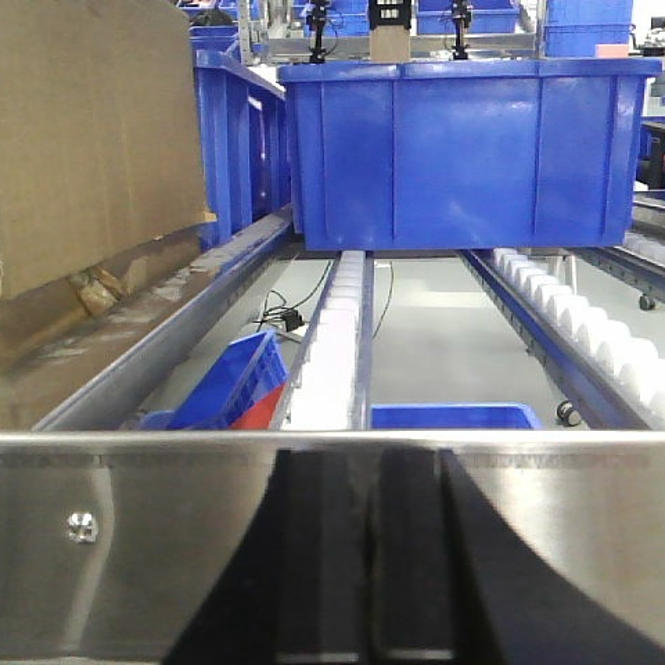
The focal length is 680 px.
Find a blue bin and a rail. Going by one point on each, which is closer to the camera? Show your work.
Blue bin: at (464, 144), depth ≈ 66.2 cm
Rail: at (635, 541), depth ≈ 16.5 cm
Compare the depths: 16.5 < 66.2
Closer to the camera: rail
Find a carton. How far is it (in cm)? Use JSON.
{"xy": [54, 180], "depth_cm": 30.7}
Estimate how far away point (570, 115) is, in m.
0.65
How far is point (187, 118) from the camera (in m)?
0.52
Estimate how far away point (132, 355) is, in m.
0.31
